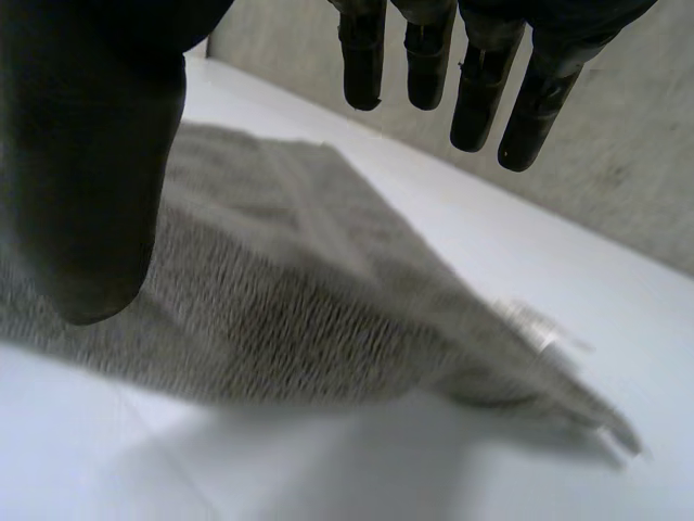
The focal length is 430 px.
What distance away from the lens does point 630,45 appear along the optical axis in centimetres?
46.6

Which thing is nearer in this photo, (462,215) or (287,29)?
(462,215)

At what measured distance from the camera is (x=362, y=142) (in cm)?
62.4

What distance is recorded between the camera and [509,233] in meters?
0.45

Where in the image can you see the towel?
(304,282)

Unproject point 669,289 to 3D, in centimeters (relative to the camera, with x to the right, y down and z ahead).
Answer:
(32.7, 3.2, 42.3)

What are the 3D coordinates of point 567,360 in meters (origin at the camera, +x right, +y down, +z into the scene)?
(0.140, 0.065, 0.264)

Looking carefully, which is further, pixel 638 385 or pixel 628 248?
pixel 628 248

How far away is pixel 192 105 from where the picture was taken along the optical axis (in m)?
0.60

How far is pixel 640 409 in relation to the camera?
233 mm

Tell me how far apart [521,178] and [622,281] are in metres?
0.21

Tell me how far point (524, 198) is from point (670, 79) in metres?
0.20

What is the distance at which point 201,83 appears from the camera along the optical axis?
0.71 meters

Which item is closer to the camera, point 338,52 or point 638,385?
point 638,385

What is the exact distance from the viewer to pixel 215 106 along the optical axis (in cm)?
62.2

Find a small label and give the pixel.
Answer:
(531,326)

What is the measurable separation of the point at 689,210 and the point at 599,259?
0.13 metres

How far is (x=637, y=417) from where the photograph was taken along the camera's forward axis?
0.744ft

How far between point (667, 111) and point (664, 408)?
371 millimetres
